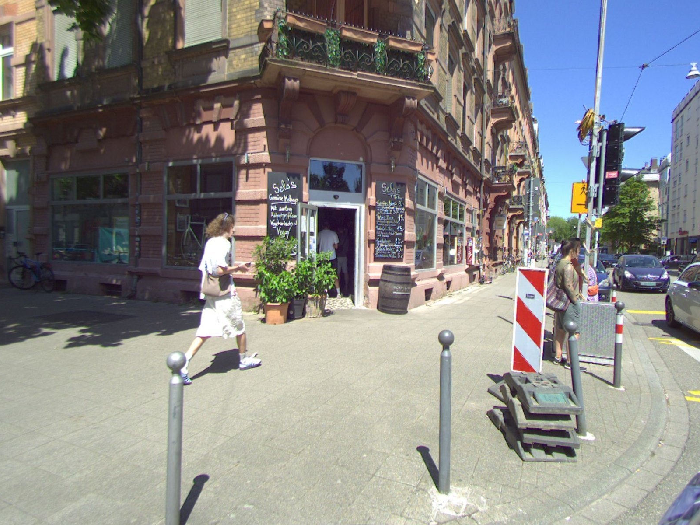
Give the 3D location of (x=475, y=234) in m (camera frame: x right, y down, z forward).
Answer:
(5.51, -1.18, 18.87)

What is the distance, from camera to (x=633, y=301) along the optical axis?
13.6m

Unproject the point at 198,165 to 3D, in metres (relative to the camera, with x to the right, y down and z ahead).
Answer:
(-3.41, -2.12, 9.94)

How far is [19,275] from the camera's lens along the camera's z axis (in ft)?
37.8

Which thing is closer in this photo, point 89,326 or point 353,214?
point 89,326

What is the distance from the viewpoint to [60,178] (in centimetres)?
1227

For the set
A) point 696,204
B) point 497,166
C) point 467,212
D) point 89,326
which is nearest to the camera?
point 89,326

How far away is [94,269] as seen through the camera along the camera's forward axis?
1071 cm

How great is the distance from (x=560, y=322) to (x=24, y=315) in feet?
29.5

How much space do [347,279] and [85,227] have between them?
674 cm

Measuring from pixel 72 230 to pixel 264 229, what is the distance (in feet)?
19.6

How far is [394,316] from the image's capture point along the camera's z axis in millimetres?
8463

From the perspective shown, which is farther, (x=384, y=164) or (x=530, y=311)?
(x=384, y=164)

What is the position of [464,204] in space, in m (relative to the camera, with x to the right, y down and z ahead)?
(4.36, -2.11, 16.34)

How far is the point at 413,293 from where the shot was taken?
10194 mm

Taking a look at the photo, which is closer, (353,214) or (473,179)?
(353,214)

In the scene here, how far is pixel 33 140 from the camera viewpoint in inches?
457

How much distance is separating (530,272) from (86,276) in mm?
10573

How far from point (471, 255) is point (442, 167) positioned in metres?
4.26

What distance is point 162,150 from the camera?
9.53 meters

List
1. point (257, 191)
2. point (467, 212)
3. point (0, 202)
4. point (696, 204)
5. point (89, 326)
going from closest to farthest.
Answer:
point (89, 326) < point (257, 191) < point (0, 202) < point (467, 212) < point (696, 204)

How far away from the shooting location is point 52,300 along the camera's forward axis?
32.9 feet

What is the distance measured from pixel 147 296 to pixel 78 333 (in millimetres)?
2881
